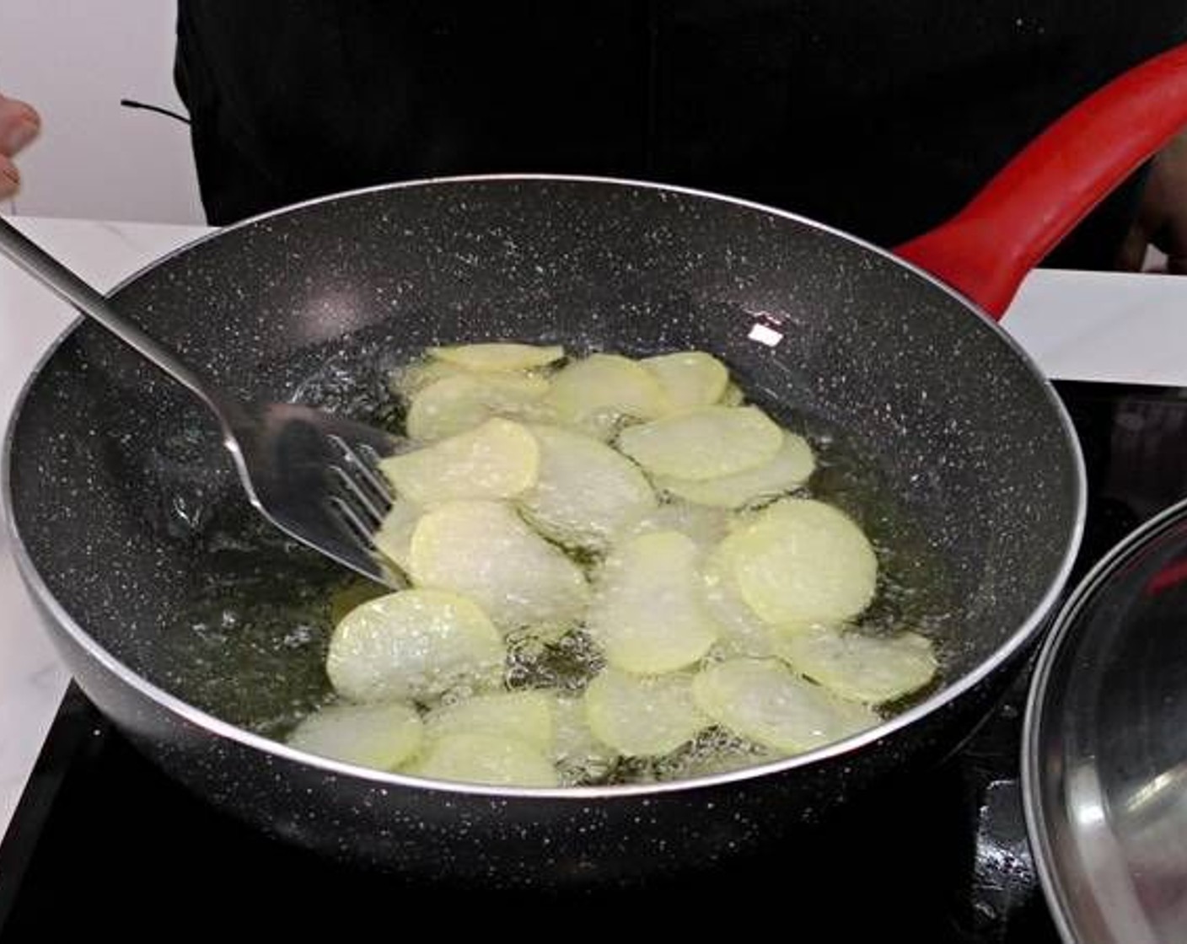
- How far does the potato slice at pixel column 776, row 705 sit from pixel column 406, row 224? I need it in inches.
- Approximately 9.0in.
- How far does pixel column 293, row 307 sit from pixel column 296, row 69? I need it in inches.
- Approximately 6.3in.
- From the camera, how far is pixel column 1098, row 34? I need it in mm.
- Approximately 882mm.
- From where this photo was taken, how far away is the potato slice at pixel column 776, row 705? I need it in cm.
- Approximately 64.5cm.
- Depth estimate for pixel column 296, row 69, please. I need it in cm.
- Approximately 90.4cm.
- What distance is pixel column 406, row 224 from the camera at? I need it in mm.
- Approximately 786mm.
